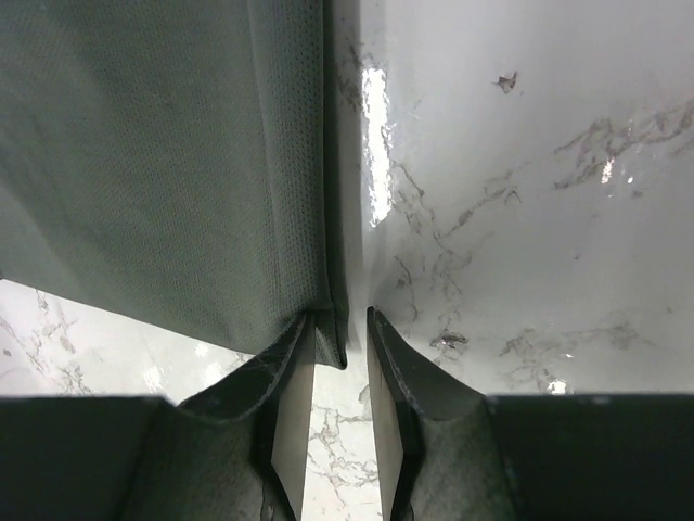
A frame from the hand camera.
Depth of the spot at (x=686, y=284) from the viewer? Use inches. The spot at (x=686, y=284) sits about 4.1 inches away.
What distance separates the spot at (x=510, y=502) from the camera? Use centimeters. 3.4 centimeters from the camera.
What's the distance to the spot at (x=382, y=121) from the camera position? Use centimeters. I'd say 11.8 centimeters.
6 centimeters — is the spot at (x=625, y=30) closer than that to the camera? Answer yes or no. no
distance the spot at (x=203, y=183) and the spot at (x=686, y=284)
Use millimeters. It's about 148 millimeters.
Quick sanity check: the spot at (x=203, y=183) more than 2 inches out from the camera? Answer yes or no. yes
